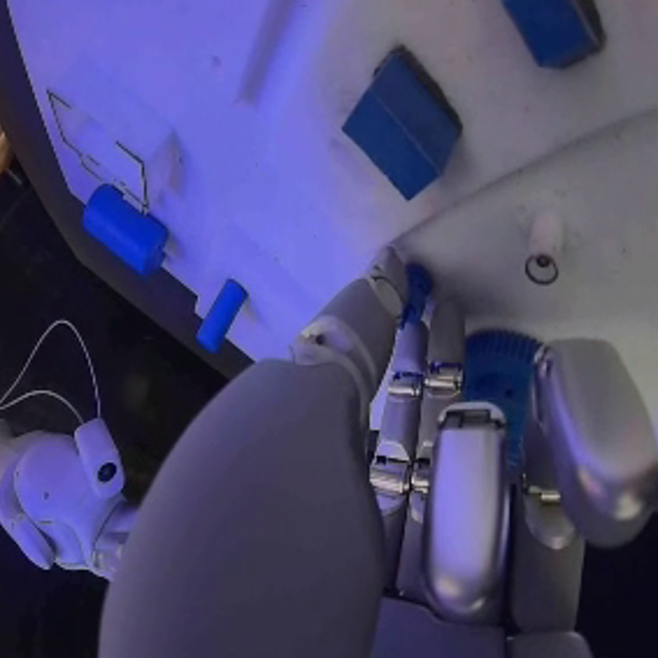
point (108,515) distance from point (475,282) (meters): 0.328
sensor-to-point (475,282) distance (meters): 0.125
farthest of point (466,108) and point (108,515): point (108,515)
